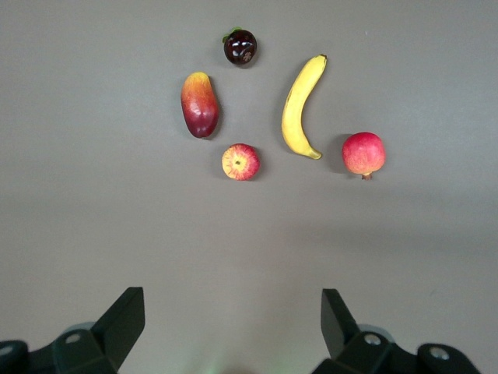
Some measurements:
Q: Tell me the along-axis distance from the gripper's tips to the small red apple @ <239, 160>. (in inches) No need to be exact.
A: 16 in
Q: fingertips—the banana @ <292, 132> distance in inches? No need to be exact.
A: 17 in
Q: aligned with the small red apple @ <239, 160> within 2 in?
A: Nope
